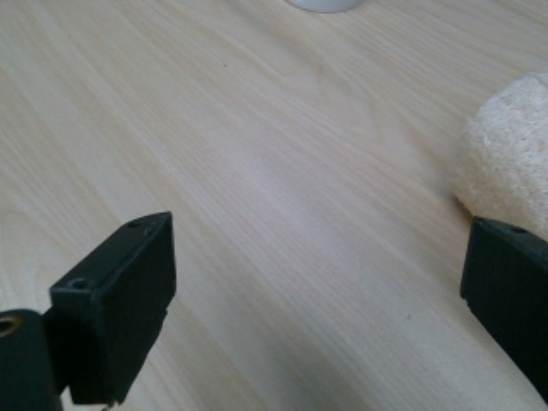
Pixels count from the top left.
### How far does pixel (408, 343) lie from the point of view of this shot?
1) 15 centimetres 2) 26 centimetres
1

### What's nearer the camera in this picture, pixel (131, 100) or pixel (543, 129)?
1) pixel (131, 100) 2) pixel (543, 129)
2

### From where the camera stands, is pixel (490, 149) or pixel (310, 71) closer?
1) pixel (310, 71) 2) pixel (490, 149)
2

### I want to know how far pixel (492, 189) is from the camera.
1) 9 centimetres 2) 5 centimetres 3) 3 centimetres 4) 14 centimetres
4

### In this picture, how far from the camera is pixel (490, 165)?
1) 6 centimetres 2) 9 centimetres 3) 21 centimetres 4) 14 centimetres
4

### distance pixel (408, 343) and pixel (543, 129)
1) 9 centimetres 2) 16 centimetres 3) 26 centimetres
1

### What's the as-the-crow-flies distance from pixel (490, 149) to pixel (131, 100)?
1) 9 centimetres 2) 5 centimetres 3) 18 centimetres
3

### Compute the norm of the vector from pixel (492, 189) to pixel (490, 165).
1 centimetre

